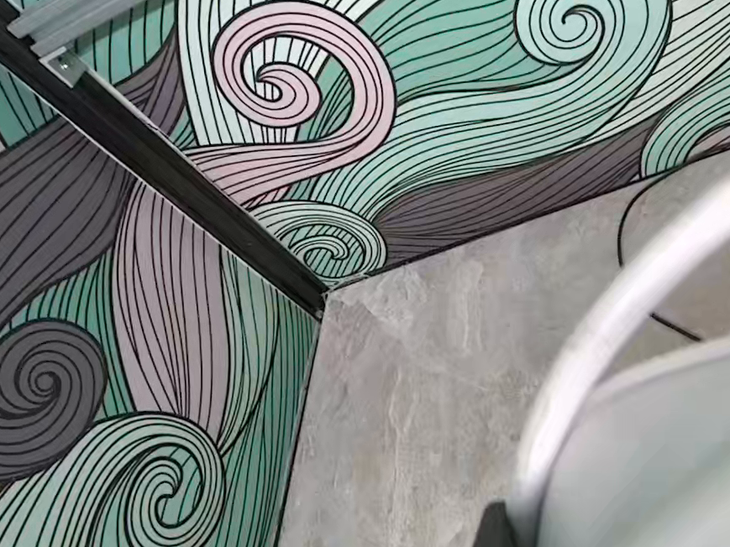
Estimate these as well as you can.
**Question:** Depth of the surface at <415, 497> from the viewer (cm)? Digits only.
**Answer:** 54.3

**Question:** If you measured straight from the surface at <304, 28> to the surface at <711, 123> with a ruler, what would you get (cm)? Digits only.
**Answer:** 41.9

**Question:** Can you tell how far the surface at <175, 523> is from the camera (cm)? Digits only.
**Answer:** 60.5

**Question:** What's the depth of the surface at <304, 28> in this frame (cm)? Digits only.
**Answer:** 53.3

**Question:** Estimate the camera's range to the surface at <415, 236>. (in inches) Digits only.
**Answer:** 28.3

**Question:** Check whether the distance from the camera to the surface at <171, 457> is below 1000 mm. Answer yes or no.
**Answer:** Yes.

